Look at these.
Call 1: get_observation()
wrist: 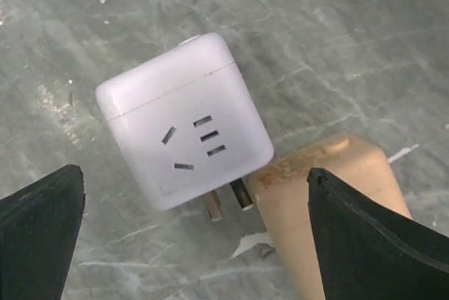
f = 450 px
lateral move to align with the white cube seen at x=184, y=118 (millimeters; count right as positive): -5
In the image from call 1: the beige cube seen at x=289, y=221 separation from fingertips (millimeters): 53
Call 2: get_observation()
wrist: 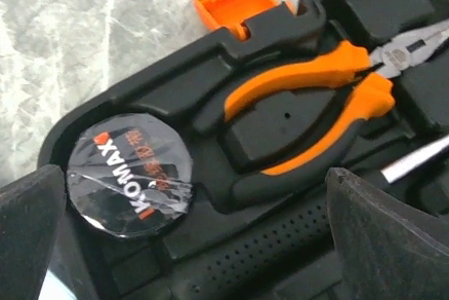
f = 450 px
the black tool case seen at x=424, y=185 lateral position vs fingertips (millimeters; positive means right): 103
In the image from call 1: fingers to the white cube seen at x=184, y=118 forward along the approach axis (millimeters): 31
